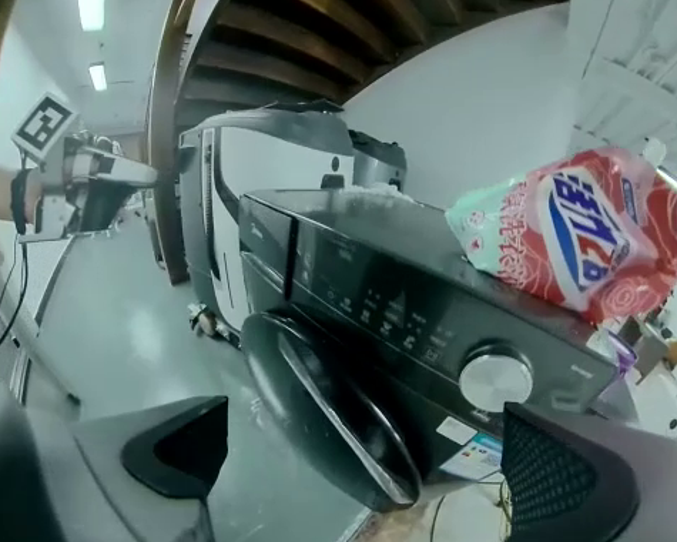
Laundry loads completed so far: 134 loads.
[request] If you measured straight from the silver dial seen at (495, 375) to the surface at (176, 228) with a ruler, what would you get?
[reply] 184.0 cm
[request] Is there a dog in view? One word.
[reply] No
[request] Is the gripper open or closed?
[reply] The gripper is open.
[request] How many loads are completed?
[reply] 134 loads
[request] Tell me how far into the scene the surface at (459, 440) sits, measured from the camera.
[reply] 17.9 cm
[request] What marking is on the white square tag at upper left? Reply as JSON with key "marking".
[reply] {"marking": "black-and-white square code"}
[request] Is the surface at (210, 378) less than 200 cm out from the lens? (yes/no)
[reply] yes
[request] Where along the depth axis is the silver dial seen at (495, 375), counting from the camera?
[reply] 13.4 cm
